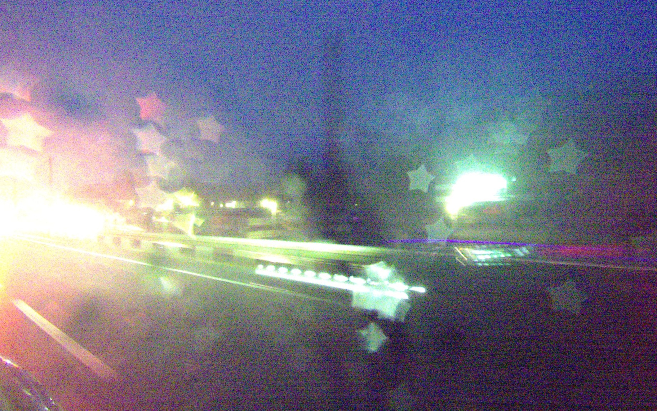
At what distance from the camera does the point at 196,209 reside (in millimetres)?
44884

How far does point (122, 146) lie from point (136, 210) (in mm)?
60999

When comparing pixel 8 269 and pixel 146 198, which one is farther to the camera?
pixel 146 198

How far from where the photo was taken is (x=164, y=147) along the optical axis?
3.15m

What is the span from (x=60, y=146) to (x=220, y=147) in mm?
1721

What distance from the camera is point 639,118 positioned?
61.0 ft

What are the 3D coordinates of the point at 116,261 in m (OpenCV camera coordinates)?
(-6.73, 1.72, 11.18)

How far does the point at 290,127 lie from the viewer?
80.9 inches

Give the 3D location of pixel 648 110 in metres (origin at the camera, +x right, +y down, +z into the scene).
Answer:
(15.79, -4.55, 18.29)

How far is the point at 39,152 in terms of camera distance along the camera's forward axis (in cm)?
327

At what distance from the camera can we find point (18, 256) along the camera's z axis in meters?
13.2

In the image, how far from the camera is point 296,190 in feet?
162

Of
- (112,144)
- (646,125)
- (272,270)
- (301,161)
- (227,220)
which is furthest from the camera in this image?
(227,220)

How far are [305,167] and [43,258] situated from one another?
40.2 meters

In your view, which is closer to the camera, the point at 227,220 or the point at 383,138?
the point at 383,138

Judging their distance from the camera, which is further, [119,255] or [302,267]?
[302,267]

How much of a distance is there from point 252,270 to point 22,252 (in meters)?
13.4

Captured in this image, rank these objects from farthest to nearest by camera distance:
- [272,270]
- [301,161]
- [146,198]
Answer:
1. [146,198]
2. [301,161]
3. [272,270]

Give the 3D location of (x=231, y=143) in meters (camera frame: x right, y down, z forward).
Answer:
(-0.74, -0.47, 2.74)

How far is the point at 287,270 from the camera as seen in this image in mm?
24855

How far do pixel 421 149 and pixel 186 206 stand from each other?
31.3 metres

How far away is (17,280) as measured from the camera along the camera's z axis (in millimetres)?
8010

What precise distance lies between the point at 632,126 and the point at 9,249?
30.8 m
